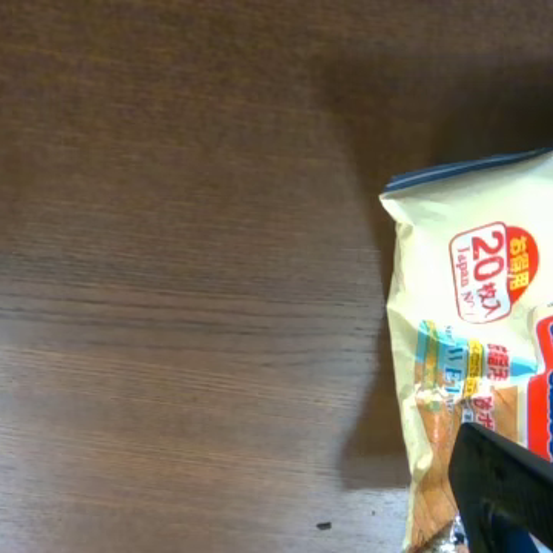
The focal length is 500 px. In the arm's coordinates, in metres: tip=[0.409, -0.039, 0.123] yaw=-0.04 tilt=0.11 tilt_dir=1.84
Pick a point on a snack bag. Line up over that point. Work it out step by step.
Snack bag: at (544, 300)
Where the gripper would land: (219, 251)
Gap right in the picture ≈ 0.126 m
Gap up in the picture ≈ -0.009 m
Picture right, in the arm's axes = (cos(yaw), sin(yaw)) = (cos(-0.04), sin(-0.04)) = (0.999, -0.040)
Picture up, in the arm's axes = (-sin(yaw), cos(yaw)) = (0.040, 0.999)
Move = gap right · picture right + gap up · picture up = 0.126 · (0.999, -0.040) + (-0.009) · (0.040, 0.999) = (0.126, -0.014) m
New position = tip + move = (0.409, -0.039) + (0.126, -0.014) = (0.535, -0.053) m
Length of the move = √(0.126² + (-0.014)²) = 0.127 m
Lined up to begin with (within 0.02 m)? 0.127 ≥ 0.02, so no
